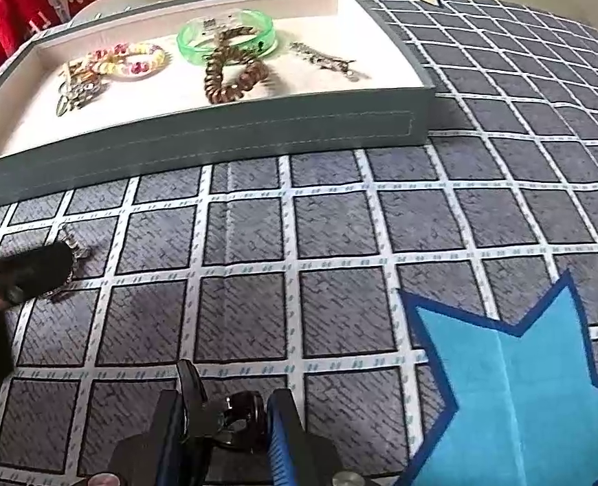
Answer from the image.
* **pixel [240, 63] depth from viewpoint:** 265 mm
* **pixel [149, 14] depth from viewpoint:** 323 mm
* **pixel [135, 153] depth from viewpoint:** 198 mm
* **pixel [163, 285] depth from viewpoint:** 164 mm
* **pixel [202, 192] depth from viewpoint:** 199 mm
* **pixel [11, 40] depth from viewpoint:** 656 mm
